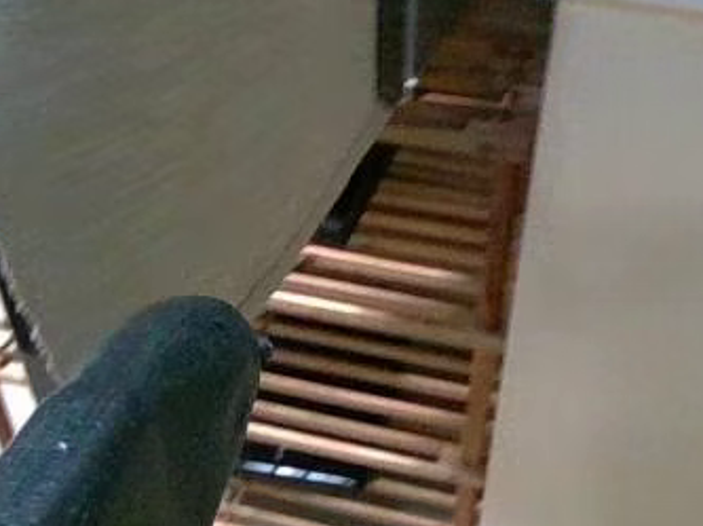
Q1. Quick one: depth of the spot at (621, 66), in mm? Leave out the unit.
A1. 490

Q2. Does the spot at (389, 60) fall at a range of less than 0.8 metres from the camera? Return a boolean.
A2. True

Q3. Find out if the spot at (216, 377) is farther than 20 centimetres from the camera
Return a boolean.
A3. False

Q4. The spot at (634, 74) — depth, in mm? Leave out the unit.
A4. 490

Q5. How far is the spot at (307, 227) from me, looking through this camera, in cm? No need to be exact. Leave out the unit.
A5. 54

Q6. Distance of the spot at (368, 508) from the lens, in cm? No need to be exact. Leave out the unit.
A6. 99

